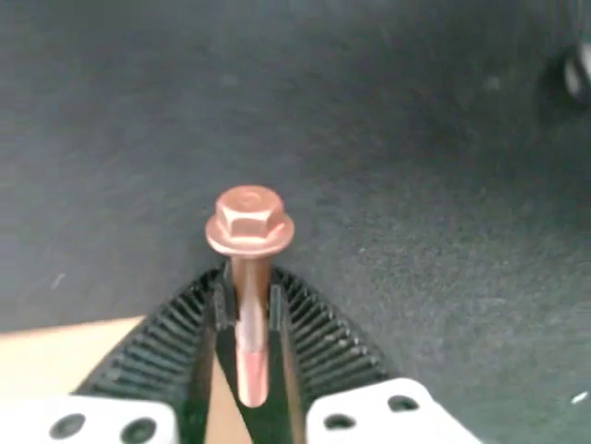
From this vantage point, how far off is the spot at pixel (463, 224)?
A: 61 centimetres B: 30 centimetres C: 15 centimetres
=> C
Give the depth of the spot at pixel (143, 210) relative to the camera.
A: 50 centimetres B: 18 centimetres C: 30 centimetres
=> B
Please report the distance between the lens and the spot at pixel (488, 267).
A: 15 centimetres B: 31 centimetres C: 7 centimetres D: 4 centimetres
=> A
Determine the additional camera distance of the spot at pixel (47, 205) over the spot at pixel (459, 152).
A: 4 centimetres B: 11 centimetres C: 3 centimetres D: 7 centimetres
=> A
